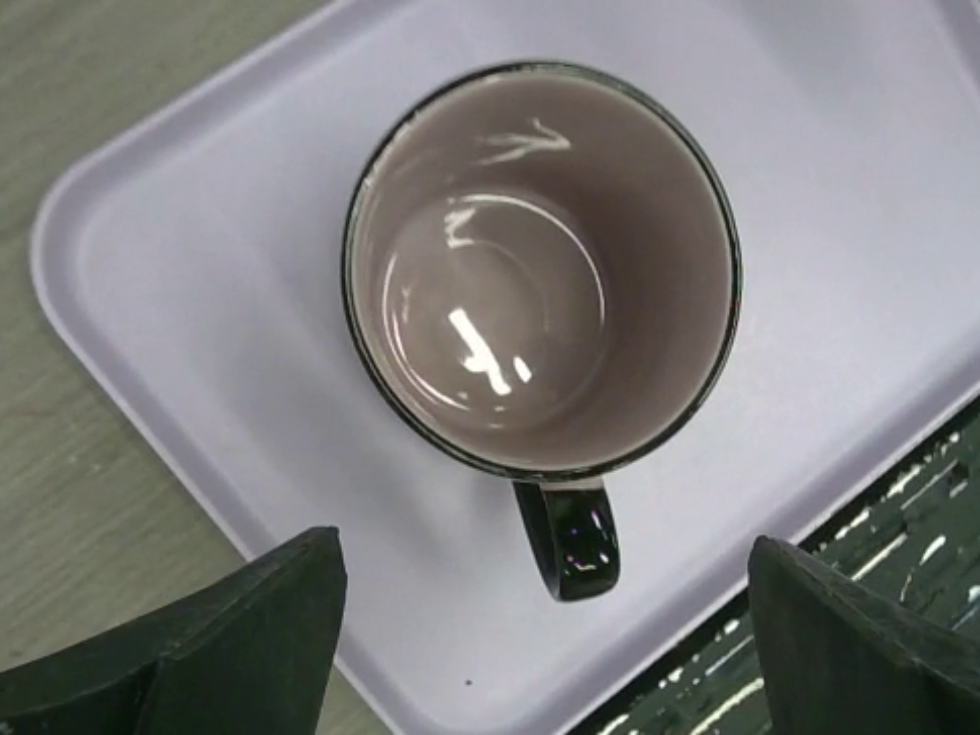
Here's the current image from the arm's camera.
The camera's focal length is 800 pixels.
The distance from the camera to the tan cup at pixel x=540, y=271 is 250 mm.
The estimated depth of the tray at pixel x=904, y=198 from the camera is 285 mm.
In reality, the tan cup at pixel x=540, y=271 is 87 mm wide.
